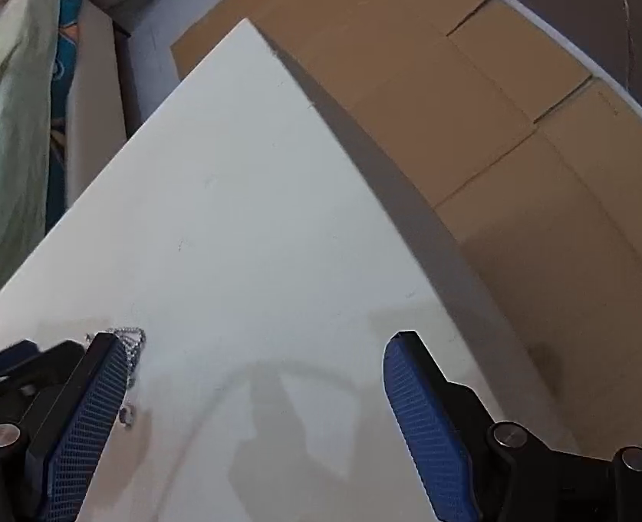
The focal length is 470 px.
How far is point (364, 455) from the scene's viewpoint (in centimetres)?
15.6

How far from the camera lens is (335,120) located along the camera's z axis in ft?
0.733

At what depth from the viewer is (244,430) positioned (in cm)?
18.7

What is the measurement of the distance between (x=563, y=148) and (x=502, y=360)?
51.1 centimetres

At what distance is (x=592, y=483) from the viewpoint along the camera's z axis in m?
0.073

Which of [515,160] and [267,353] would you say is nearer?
[267,353]

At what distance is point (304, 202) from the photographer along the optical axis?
0.205 m

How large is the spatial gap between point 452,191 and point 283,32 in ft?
1.955

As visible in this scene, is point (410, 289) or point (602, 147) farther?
point (602, 147)

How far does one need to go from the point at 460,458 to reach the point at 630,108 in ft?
2.117

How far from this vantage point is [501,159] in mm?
616

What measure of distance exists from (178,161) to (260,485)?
0.621ft

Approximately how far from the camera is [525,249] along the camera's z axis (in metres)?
0.565

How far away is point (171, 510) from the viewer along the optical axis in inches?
7.60

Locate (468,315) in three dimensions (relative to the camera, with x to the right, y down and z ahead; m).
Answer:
(0.054, 0.020, 0.166)

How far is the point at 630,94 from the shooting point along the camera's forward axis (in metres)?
0.526

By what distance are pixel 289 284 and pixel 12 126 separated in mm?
740

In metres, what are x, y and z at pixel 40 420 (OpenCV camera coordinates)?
(-0.055, 0.034, 0.079)

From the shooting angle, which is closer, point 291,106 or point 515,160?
point 291,106

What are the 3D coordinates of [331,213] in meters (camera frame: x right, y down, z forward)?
(0.005, -0.020, 0.195)

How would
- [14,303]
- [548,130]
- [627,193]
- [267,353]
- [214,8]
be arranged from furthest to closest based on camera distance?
[214,8]
[548,130]
[627,193]
[14,303]
[267,353]

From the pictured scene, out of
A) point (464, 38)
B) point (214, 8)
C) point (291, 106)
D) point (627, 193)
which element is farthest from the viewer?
point (214, 8)
